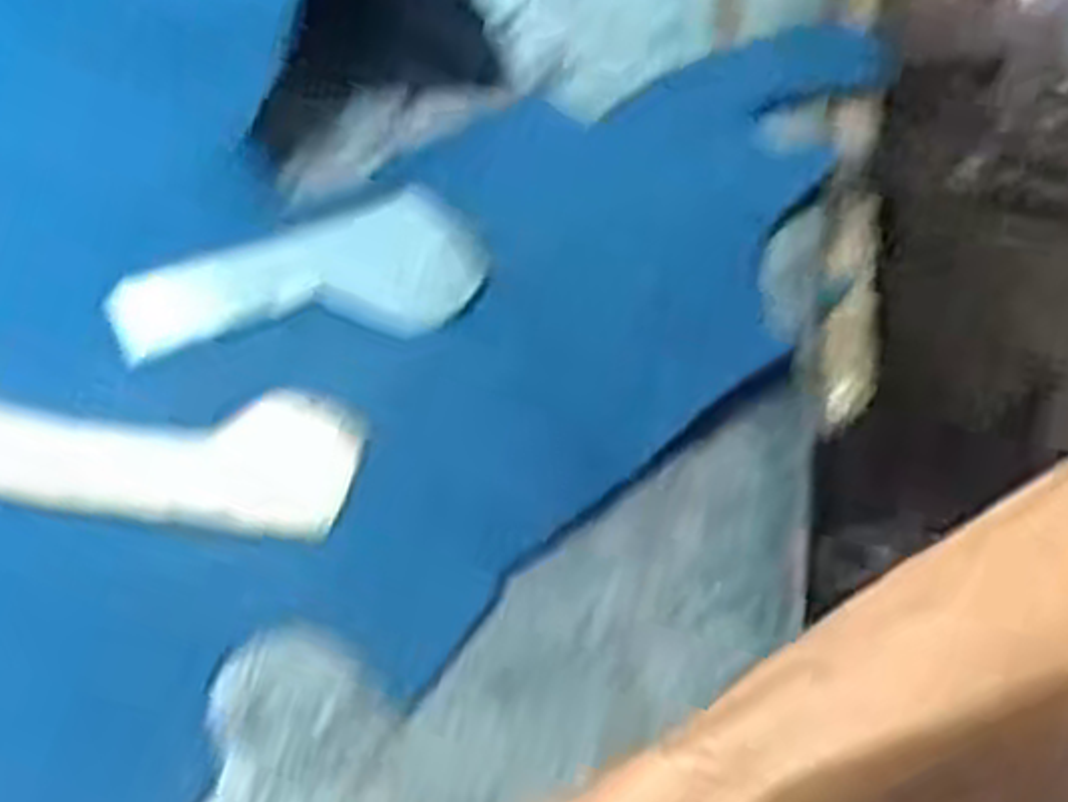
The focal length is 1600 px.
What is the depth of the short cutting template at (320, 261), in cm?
63.6
